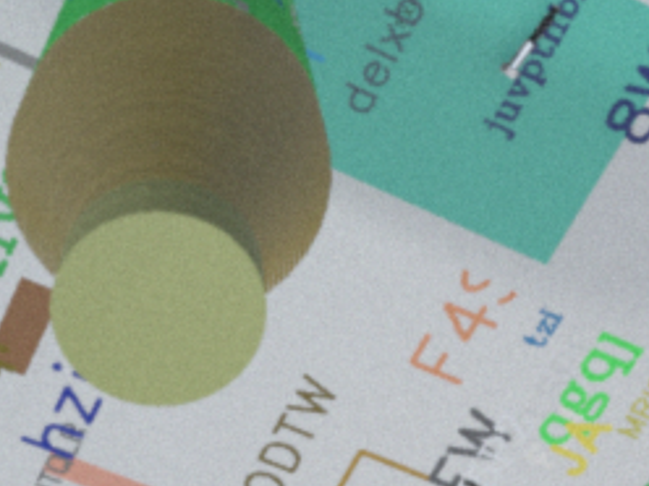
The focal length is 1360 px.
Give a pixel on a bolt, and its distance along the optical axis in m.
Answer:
[529, 45], 0.359 m

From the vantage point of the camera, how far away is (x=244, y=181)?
208 millimetres

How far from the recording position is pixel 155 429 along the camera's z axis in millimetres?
400

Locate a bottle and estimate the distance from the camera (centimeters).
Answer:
(168, 137), 20.6 centimeters

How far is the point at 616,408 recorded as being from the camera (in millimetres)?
409

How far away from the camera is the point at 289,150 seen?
22.2 cm

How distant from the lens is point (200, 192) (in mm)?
192
